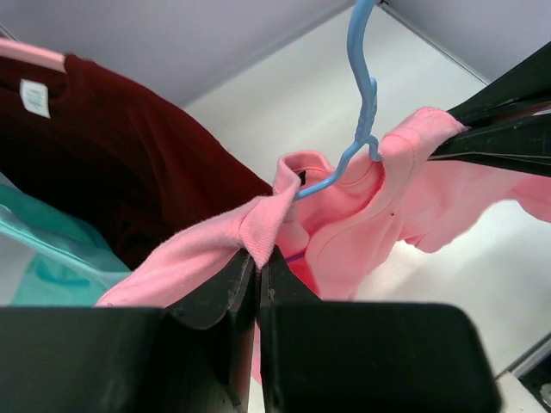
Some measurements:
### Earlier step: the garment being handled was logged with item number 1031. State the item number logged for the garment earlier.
1031

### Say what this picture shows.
Black gripper parts are at a pink garment by a blue hanger, with dark maroon and teal garments on hangers to the left.

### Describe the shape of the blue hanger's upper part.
Thin and curved, like a hook

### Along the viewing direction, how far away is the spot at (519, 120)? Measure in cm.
approximately 13.5 centimeters

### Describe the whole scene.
A pink piece of clothing is bunched up around a light blue hanger, with black gripper parts at the bottom and right. On the left are a dark maroon garment on a pink hanger and a teal garment with a light teal hanger. Plain white and grey surfaces fill the background.

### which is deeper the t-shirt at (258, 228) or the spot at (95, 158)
the spot at (95, 158)

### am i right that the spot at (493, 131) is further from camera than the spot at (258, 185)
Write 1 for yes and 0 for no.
0

